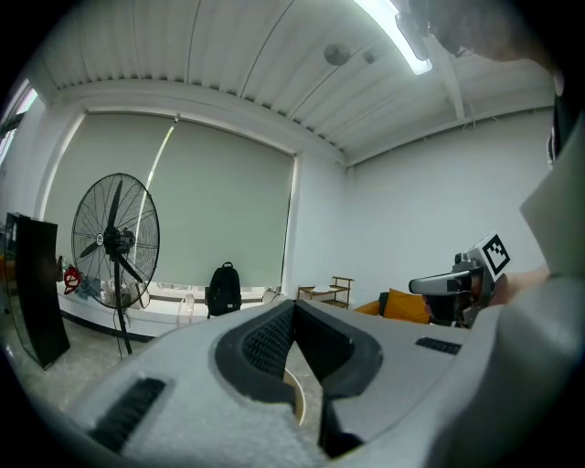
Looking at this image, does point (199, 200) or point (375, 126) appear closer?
point (199, 200)

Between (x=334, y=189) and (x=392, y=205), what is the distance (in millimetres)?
940

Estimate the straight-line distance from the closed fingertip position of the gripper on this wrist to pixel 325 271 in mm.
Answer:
1961

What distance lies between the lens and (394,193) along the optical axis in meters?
1.679

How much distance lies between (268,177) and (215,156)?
2.393 ft

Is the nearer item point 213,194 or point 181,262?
point 181,262

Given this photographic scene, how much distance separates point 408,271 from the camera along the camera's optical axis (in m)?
1.385

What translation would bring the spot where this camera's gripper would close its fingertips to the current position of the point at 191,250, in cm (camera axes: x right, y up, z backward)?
(-105.7, -15.2, -114.3)

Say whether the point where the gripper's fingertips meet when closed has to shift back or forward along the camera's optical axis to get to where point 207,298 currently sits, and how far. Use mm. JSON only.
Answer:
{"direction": "forward", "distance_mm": 1078}

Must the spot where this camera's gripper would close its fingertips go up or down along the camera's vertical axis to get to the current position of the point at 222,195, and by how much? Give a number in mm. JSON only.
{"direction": "up", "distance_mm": 471}

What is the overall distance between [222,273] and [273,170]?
4.857 ft

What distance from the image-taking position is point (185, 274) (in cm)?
119.3

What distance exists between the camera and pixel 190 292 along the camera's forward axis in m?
1.336

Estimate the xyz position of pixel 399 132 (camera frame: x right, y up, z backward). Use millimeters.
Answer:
(1590, 1464, -1449)

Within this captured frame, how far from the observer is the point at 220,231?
142.9cm

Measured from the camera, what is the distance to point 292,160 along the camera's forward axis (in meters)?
2.038

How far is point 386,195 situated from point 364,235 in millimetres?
698

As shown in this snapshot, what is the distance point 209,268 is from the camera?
133.6 cm

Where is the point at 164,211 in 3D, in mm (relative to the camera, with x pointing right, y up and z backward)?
(-1324, 206, -1121)

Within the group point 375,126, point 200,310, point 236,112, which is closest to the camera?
point 200,310

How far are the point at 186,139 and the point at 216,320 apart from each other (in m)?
2.055

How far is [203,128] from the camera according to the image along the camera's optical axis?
4.393ft

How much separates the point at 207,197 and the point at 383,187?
240.3cm

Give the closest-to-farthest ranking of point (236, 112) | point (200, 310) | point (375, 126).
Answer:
point (200, 310) → point (236, 112) → point (375, 126)

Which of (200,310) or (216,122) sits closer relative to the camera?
(200,310)

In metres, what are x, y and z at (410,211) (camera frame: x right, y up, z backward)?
(1.558, 0.259, -1.467)

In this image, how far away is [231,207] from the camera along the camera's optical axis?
1510 millimetres
